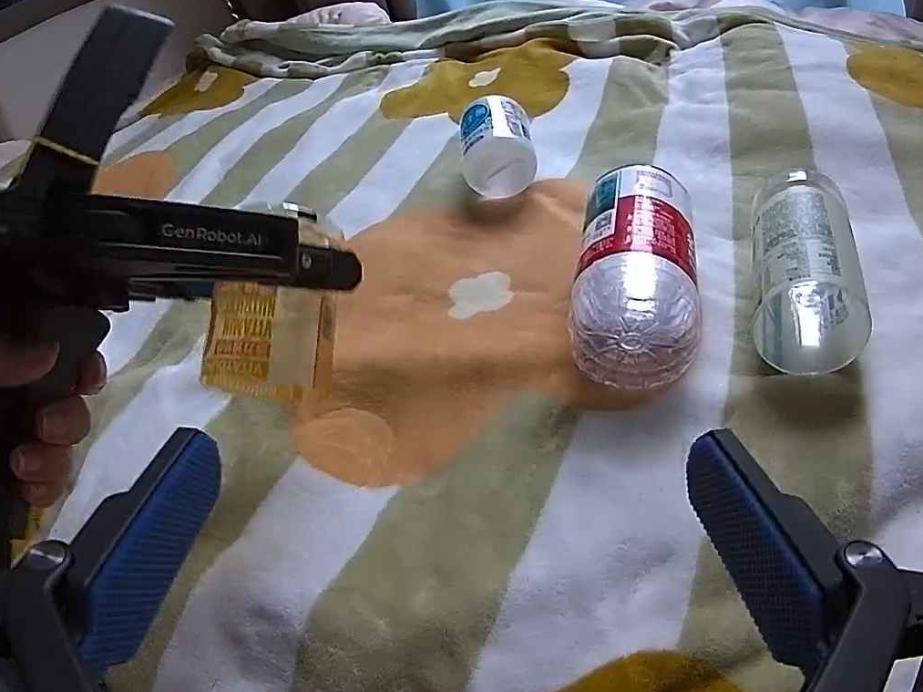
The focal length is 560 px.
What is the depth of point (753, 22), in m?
0.58
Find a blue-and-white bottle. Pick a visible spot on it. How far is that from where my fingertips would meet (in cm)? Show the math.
Where the fingertips would meet: at (452, 433), depth ≈ 12.9 cm
Blue-and-white bottle: at (495, 147), depth ≈ 43.2 cm
Ahead = object depth − fingertip depth = 43.2 − 12.9 = 30.3 cm
Right of the fingertips ≈ 3.6 cm
Down from the fingertips ≈ -14.0 cm
Total distance = √(ahead² + right² + down²) = √(30.3² + 3.6² + (-14.0)²) = 33.6 cm
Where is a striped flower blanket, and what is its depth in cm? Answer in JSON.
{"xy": [539, 566], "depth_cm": 19.4}
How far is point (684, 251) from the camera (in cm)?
26.0
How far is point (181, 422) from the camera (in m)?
0.31
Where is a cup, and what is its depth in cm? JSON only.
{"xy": [265, 329], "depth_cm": 21.6}
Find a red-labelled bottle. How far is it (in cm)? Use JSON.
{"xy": [635, 275], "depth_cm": 24.6}
